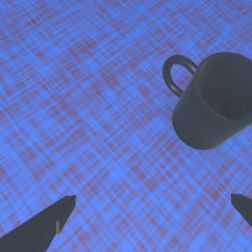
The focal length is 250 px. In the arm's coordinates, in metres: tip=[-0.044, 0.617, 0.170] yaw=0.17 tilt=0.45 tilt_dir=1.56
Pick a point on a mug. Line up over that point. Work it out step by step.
Mug: pixel (223, 93)
Going straight down, the gripper lands at: (136, 205)
Offset right in the picture ~ 0.104 m
Offset up in the picture ~ 0.125 m
Picture right, in the arm's axes = (cos(yaw), sin(yaw)) = (cos(0.17), sin(0.17)) = (0.986, 0.169)
Picture up, in the arm's axes = (-sin(yaw), cos(yaw)) = (-0.169, 0.986)
Move = offset right * picture right + offset up * picture up = 0.104 * (0.986, 0.169) + 0.125 * (-0.169, 0.986) = (0.081, 0.141) m
New position = tip + move = (-0.044, 0.617) + (0.081, 0.141) = (0.037, 0.758) m
Length of the move = sqrt(0.081**2 + 0.141**2) = 0.163 m
Already lined up (within 0.02 m)? 0.163 >= 0.02, so no
